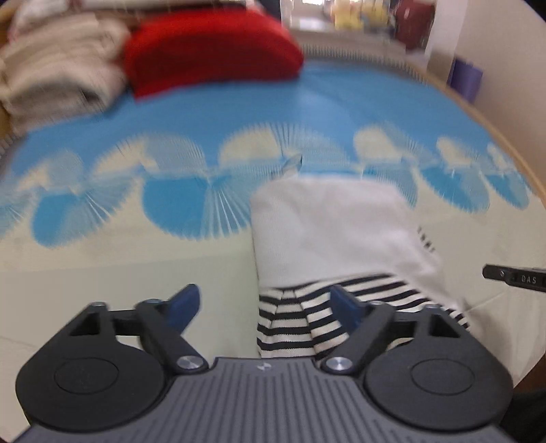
The surface at (434, 283): less than 10 centimeters from camera? (Y/N) -> N
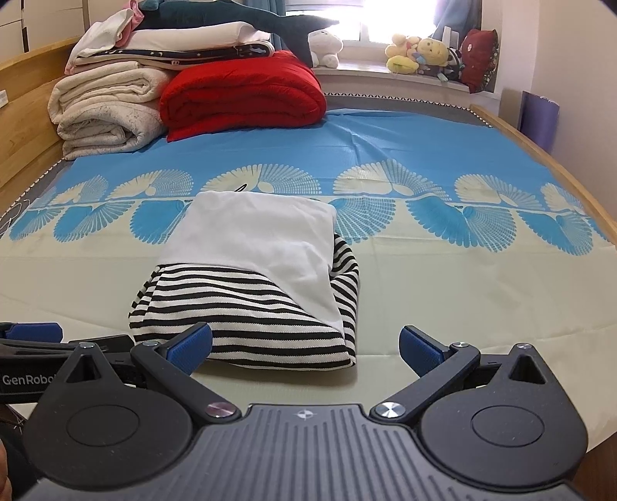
The surface at (58, 248): less than 90 centimeters from camera? (Y/N) -> Y
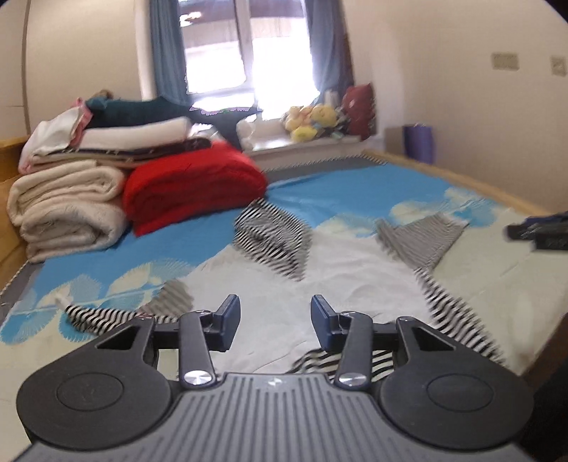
The surface at (186, 92): less than 300 centimeters from camera? (Y/N) -> Y
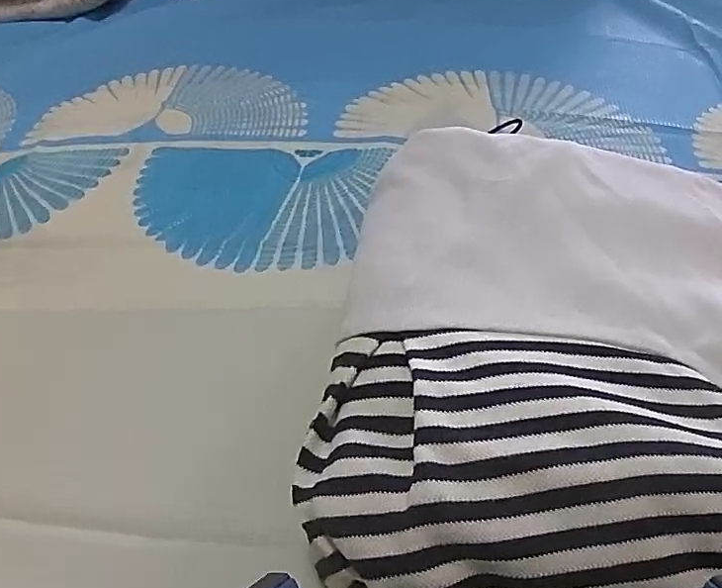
The surface at (34, 58): less than 100 centimeters from camera? (Y/N) -> Y
